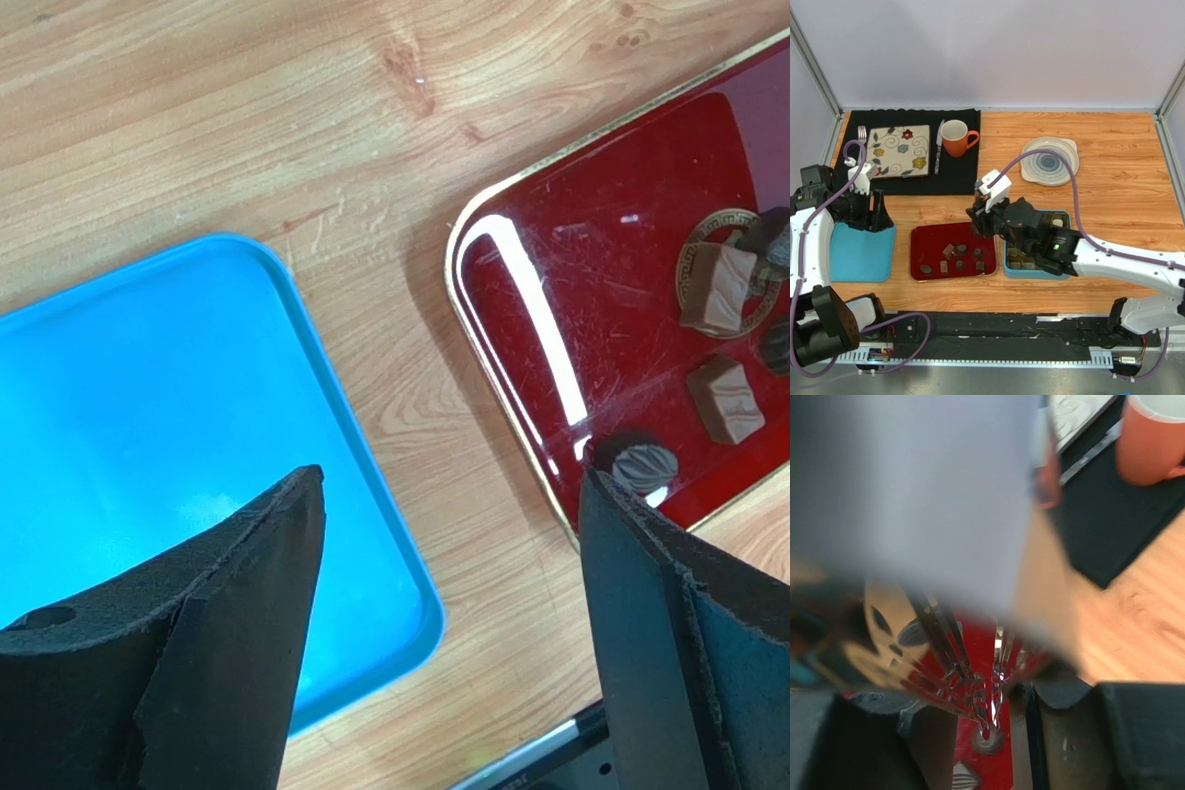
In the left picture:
Compute the depth of the chocolate near (726, 400) in camera coordinates. A rough figure will do.

Around 30 cm

How much length does the chocolate near (726, 400) have? A rough figure will do.

Around 4 cm

would the chocolate near (726, 400) be more than 1 cm across

Yes

